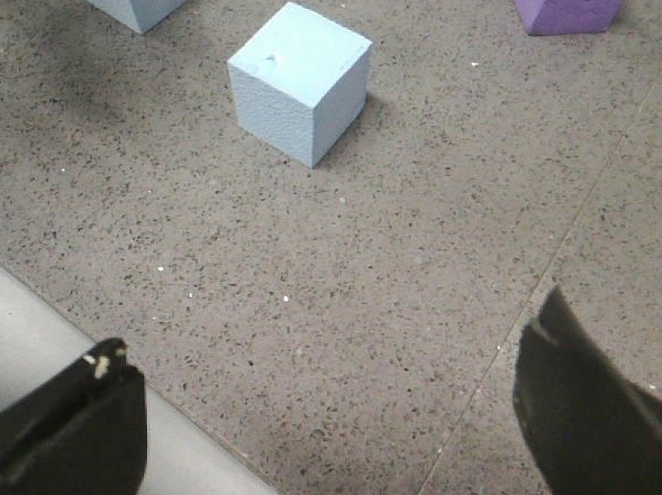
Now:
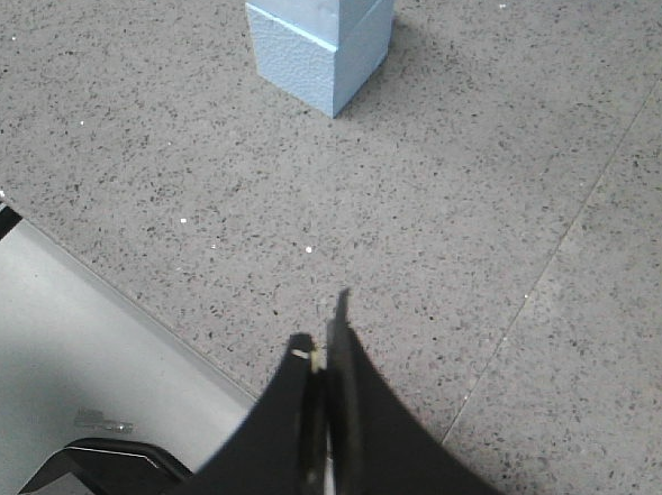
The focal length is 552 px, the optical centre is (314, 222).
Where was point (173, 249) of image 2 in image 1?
[150, 298]
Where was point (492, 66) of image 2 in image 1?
[465, 121]
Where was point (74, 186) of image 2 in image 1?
[52, 234]
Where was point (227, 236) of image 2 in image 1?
[205, 284]
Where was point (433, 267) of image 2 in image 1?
[408, 318]
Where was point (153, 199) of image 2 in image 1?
[131, 247]
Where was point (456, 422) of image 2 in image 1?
[430, 476]
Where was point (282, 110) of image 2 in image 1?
[262, 160]
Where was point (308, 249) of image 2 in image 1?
[285, 298]
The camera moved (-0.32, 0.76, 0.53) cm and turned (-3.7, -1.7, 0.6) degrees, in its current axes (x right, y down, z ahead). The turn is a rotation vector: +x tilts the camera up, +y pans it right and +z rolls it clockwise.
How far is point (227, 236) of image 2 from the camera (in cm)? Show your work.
Match in image 1: (205, 284)
Lens distortion: small
Corrected for the turn = (205, 284) rotated by (3.7, 1.7, -0.6) degrees = (223, 249)
Shift in y = 249 - 236 = 13 px
Pixels from centre = 249 - 222 = 27 px
Depth = (focal length * move down - pixels from centre * move ahead) / shift = (552 * 0.76 - 27 * 0.53) / 13 = (419.52 - 14.31) / 13 = 405.21 / 13 = 31.2 cm
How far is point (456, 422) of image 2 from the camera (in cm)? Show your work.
Match in image 1: (430, 476)
Lens distortion: small
Corrected for the turn = (430, 476) rotated by (3.7, 1.7, -0.6) degrees = (446, 434)
Shift in y = 434 - 422 = 12 px
Pixels from centre = 434 - 222 = 212 px
Depth = (focal length * move down - pixels from centre * move ahead) / shift = (552 * 0.76 - 212 * 0.53) / 12 = (419.52 - 112.36) / 12 = 307.16 / 12 = 25.6 cm
